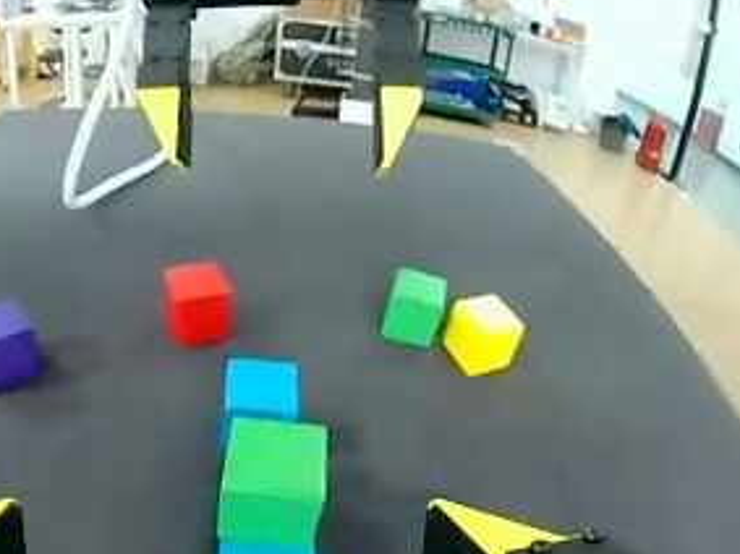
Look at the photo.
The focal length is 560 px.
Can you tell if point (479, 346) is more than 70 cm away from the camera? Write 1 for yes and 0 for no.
0

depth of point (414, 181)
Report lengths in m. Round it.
0.54 m

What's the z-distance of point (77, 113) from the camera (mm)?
577 mm

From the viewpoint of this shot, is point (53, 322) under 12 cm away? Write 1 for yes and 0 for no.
0

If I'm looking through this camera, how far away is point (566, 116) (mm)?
4361 mm

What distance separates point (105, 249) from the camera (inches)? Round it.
13 in

